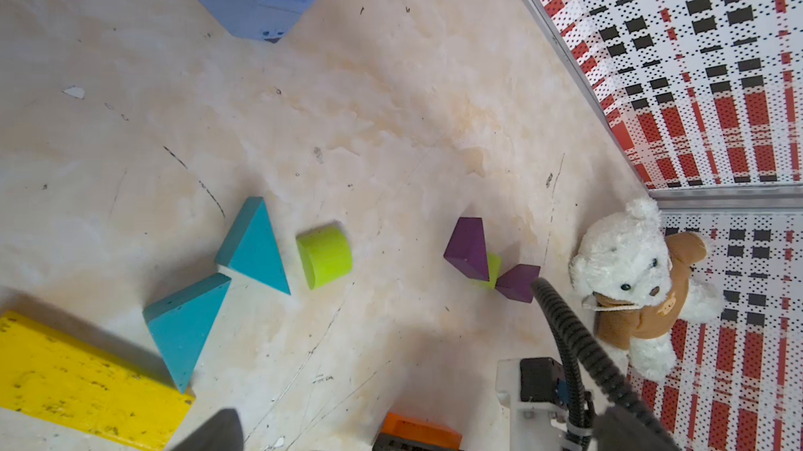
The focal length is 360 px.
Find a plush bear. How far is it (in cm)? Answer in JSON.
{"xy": [630, 265], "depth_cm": 46.4}
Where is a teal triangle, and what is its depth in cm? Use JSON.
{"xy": [179, 317], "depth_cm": 18.3}
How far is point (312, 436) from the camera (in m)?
0.26
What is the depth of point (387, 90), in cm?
29.9
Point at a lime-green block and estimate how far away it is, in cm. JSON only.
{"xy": [323, 247], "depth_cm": 24.9}
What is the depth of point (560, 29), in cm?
51.1
